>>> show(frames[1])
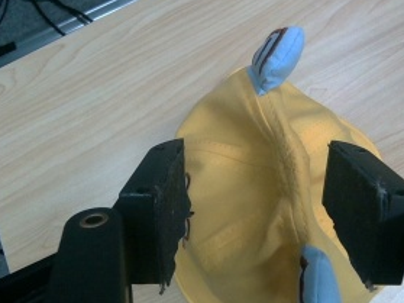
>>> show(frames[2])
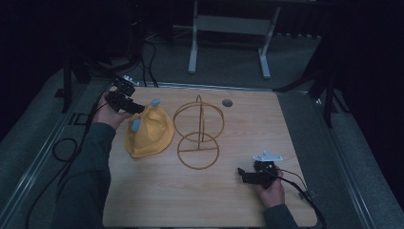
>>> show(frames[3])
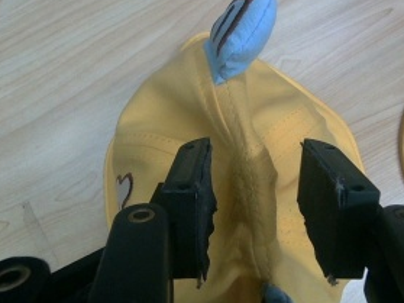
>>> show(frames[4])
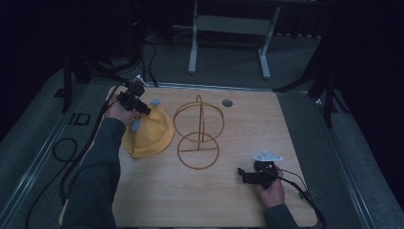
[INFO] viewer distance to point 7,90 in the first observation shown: 34.0 cm
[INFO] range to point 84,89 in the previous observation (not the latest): 26.0 cm
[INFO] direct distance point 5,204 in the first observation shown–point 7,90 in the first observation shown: 12.0 cm
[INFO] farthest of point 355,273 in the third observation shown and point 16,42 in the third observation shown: point 16,42 in the third observation shown
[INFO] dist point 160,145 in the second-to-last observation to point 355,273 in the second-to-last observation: 9.7 cm
